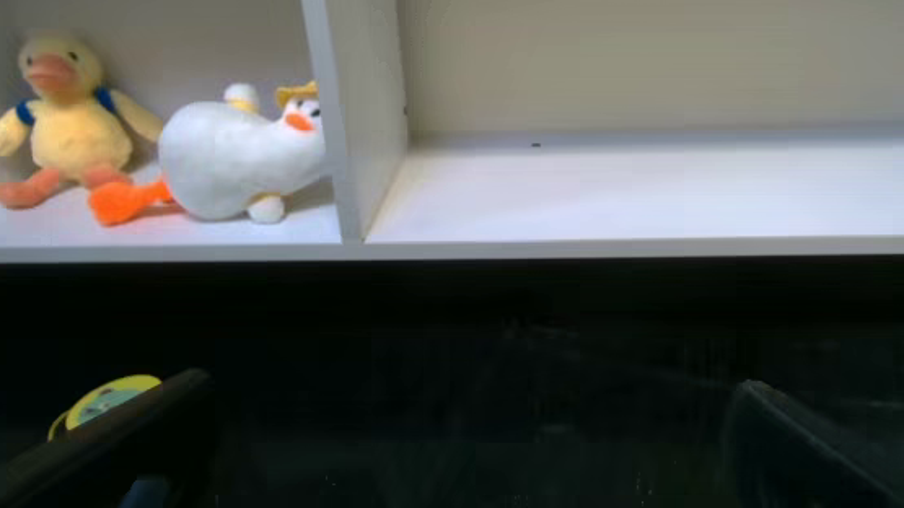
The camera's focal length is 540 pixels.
(1) can u tell if the yellow plush duck is left or right of gripper
[a] left
[b] right
Solution: a
(2) How much does the wrist need to advance for the fingertips to be even with the yellow plush duck?
[a] 12.0in
[b] 6.9in
[c] 36.1in
[d] 20.8in
Solution: a
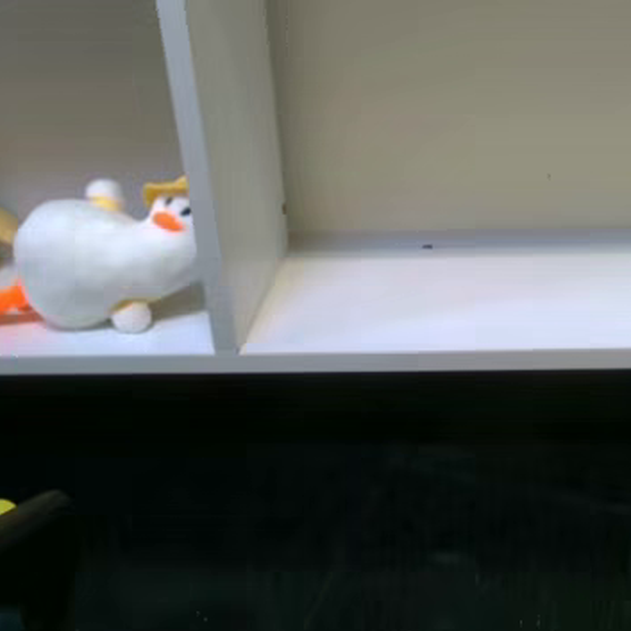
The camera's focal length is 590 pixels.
(3) can u tell if the white duck near (104, 261) is left or right of gripper
[a] left
[b] right
Solution: a
(4) How much does the wrist need to advance for the fingertips to be even with the white duck near (104, 261)?
[a] 36.5in
[b] 4.3in
[c] 8.8in
[d] 17.9in
Solution: c
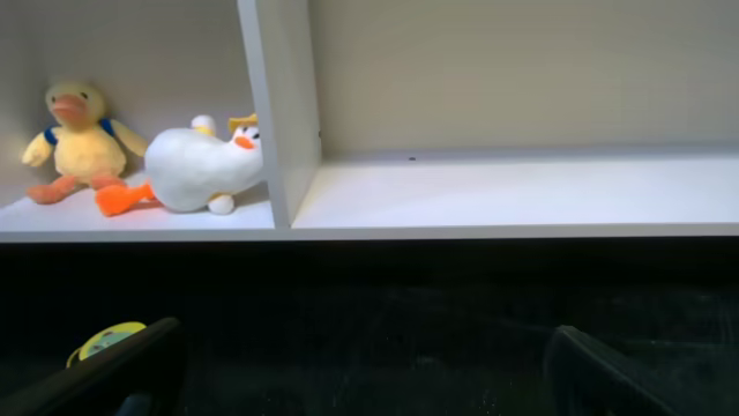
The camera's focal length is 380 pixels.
(5) can u tell if the white plush duck near (203, 168) is left or right of gripper
[a] right
[b] left
Solution: b
(6) How much does the wrist need to advance for the fingertips to be even with the white plush duck near (203, 168)?
[a] 4.4in
[b] 8.8in
Solution: b
